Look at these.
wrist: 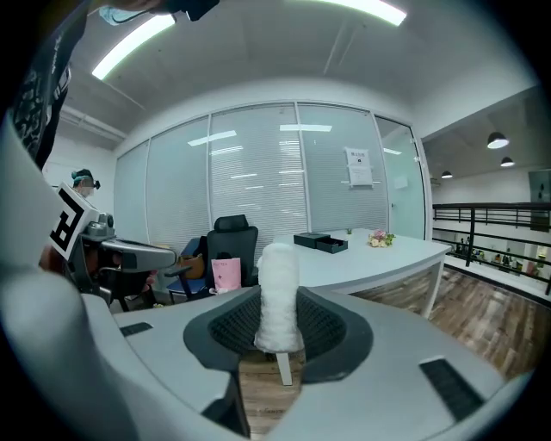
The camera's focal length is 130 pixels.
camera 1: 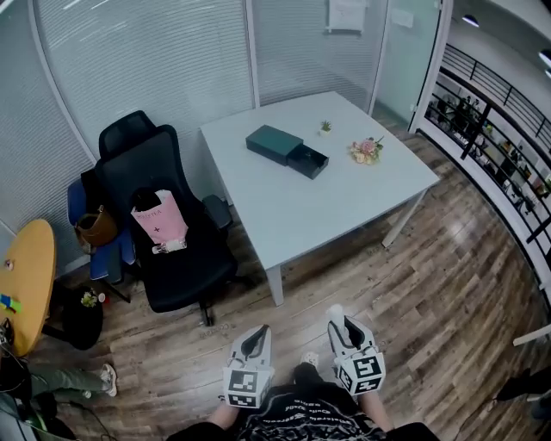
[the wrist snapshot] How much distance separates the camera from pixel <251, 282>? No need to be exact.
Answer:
3 ft
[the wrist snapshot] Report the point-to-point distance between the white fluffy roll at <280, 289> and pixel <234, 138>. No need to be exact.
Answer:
6 ft
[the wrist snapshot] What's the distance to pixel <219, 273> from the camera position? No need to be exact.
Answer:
3 ft
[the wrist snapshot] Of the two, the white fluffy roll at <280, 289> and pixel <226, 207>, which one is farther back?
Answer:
Pixel <226, 207>
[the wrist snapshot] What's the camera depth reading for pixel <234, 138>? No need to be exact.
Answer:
4 ft
